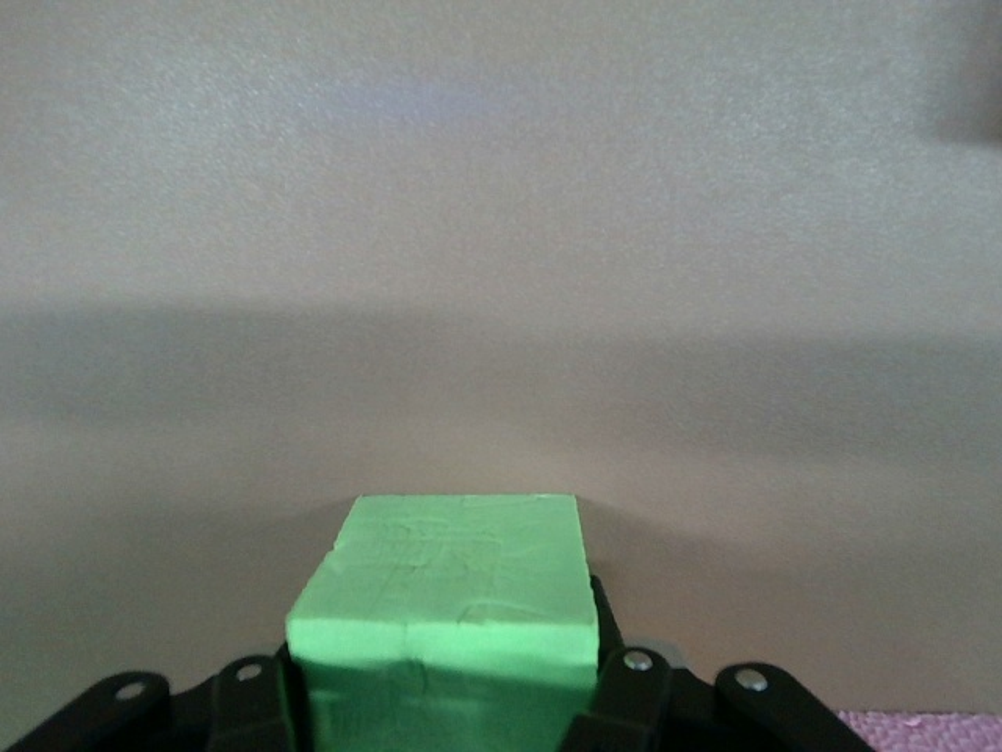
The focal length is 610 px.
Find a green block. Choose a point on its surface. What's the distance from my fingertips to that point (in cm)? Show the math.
Where the fingertips would meet: pixel (464, 599), depth: about 16.4 cm
Green block: pixel (443, 627), depth: about 10.5 cm
Forward = object depth - fingertip depth = 10.5 - 16.4 = -5.9 cm
Right of the fingertips: about 0.0 cm
Down from the fingertips: about -1.7 cm
Straight-line distance = sqrt(forward^2 + right^2 + down^2) = sqrt((-5.9)^2 + 0.0^2 + (-1.7)^2) = 6.1 cm
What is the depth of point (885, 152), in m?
0.15
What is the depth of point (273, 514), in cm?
17.2
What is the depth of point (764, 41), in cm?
14.2
